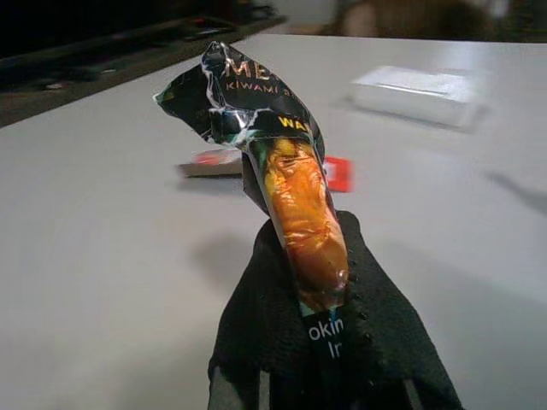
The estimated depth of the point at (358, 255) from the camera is 71 mm.
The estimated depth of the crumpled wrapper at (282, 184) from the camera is 69 mm.
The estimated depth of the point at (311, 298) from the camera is 62 mm.
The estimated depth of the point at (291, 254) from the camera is 64 mm.
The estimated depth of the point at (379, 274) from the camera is 67 mm.
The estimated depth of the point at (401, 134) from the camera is 387 mm.
